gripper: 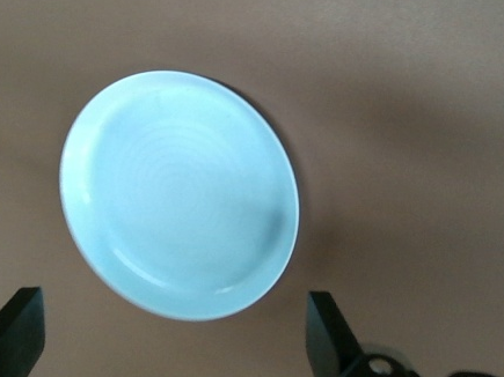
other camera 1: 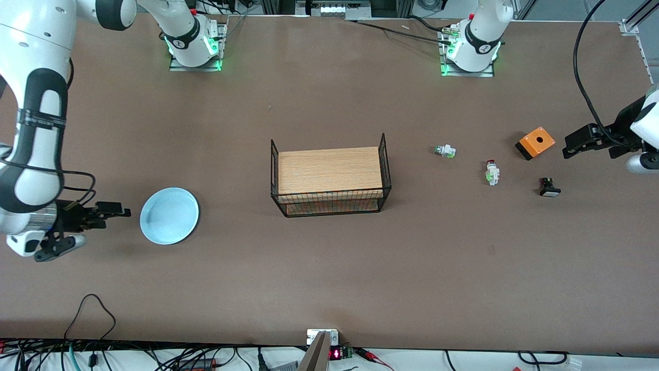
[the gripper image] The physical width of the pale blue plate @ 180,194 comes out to 186 mm.
